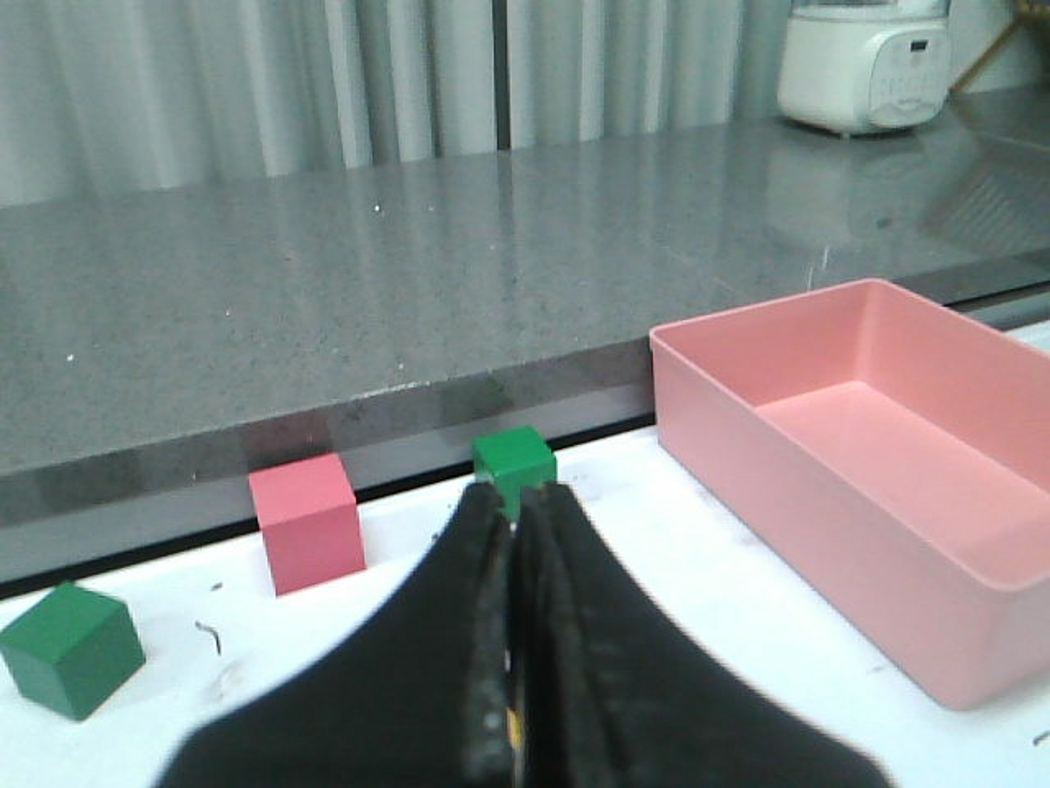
[request] If the pink bin at (870,426) were dragged vertically to the bottom of the photo, would the bottom-left quarter contain it?
A. no B. yes
[reply] A
[request] Tapping the pink cube at (304,499) on its left edge sends it which way, toward the centre or away from the centre of the image?
A. toward the centre B. away from the centre
[reply] A
